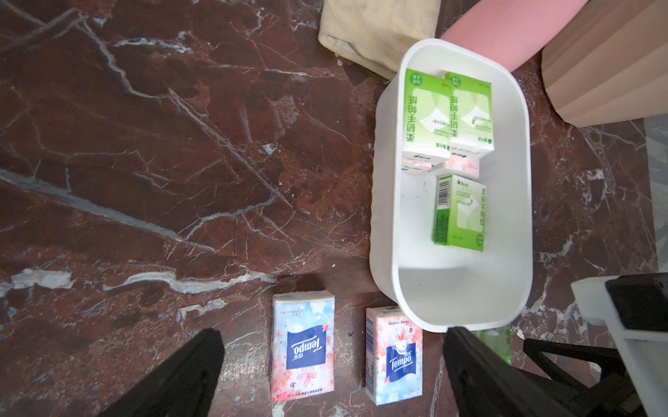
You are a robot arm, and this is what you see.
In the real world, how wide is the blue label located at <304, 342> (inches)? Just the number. 1.2
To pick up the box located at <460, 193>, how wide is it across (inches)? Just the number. 2.2
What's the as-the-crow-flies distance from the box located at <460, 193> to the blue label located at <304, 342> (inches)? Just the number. 8.2
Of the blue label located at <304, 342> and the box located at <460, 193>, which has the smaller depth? blue label
